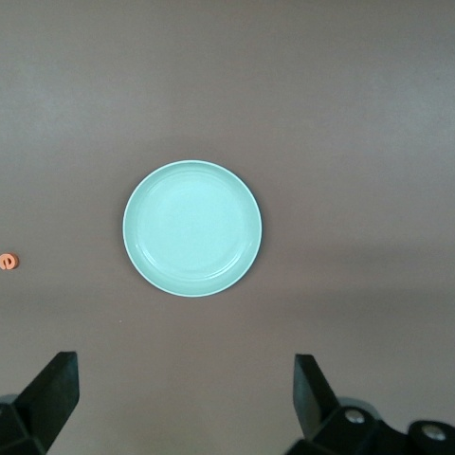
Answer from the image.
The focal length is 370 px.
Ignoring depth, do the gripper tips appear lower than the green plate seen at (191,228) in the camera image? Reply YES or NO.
YES.
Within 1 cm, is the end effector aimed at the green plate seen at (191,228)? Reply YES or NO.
NO
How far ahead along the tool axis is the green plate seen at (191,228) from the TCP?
Depth-wise, along the approach, the green plate seen at (191,228) lies in front of the fingers by 38.8 cm.
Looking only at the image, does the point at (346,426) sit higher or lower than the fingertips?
The point at (346,426) is lower in the image.
